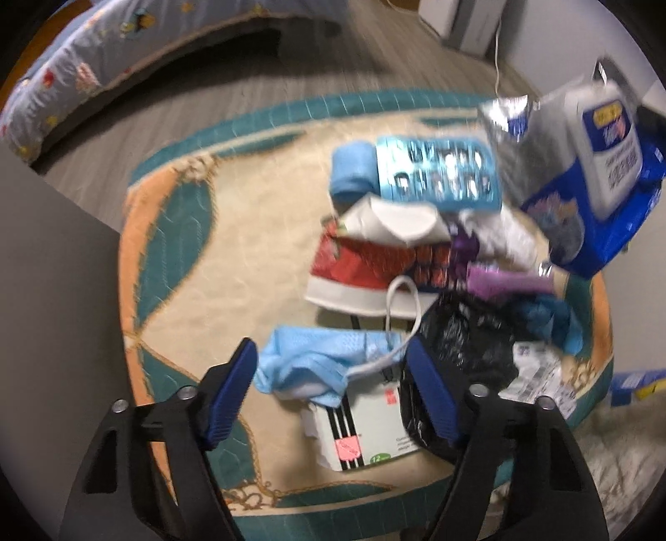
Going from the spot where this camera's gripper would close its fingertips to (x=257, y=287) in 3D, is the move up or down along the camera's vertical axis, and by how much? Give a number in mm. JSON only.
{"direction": "up", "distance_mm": 25}

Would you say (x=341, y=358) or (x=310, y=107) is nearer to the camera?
(x=341, y=358)

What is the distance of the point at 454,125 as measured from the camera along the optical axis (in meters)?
0.221

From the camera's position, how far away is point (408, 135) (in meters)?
0.220

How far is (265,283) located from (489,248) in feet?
0.563

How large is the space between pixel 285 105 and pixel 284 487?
13.59 inches

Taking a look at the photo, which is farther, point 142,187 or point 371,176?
point 142,187

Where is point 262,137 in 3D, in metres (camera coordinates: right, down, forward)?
(-0.068, -0.129, 0.211)

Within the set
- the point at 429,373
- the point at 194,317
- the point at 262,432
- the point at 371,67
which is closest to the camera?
the point at 429,373

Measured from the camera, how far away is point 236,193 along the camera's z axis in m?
0.205

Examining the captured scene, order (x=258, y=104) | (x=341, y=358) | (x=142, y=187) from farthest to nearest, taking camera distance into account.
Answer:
(x=258, y=104) > (x=142, y=187) > (x=341, y=358)

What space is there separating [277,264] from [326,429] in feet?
0.402

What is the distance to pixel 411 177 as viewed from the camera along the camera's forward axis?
172mm

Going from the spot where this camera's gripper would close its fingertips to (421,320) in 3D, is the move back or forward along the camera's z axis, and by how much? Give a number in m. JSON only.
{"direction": "forward", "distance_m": 0.032}

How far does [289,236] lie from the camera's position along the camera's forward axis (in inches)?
7.79

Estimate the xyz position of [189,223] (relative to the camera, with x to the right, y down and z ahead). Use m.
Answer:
(-0.127, -0.045, 0.197)

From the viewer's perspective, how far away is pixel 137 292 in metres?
0.178

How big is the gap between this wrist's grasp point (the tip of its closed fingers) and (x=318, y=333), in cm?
1.7

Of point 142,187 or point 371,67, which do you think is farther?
point 371,67

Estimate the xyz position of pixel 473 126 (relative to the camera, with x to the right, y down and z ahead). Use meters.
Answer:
(0.155, -0.166, 0.220)

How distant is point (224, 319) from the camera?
17.8cm

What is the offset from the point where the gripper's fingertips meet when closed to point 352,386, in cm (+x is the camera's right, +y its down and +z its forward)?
(1.2, 3.4, 1.7)

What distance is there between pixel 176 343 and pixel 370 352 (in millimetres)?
151

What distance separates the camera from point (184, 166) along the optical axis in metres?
0.203

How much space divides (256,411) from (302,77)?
794mm

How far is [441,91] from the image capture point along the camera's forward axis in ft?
0.746

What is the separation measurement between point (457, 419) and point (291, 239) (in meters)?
0.168
